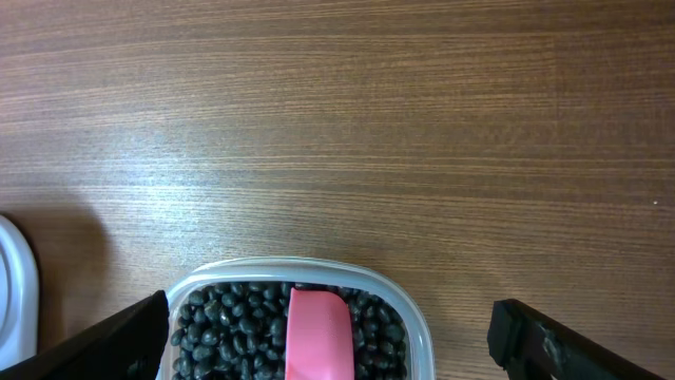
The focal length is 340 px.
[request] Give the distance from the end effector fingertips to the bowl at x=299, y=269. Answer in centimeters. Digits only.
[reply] 9.6
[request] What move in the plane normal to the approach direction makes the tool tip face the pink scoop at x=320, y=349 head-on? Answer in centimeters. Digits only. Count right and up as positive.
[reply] [-0.8, -7.9]
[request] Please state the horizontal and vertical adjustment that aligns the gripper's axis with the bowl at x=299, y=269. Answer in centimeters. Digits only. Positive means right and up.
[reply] [-2.0, -4.8]
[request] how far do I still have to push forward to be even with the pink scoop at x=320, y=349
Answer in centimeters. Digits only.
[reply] 5.5
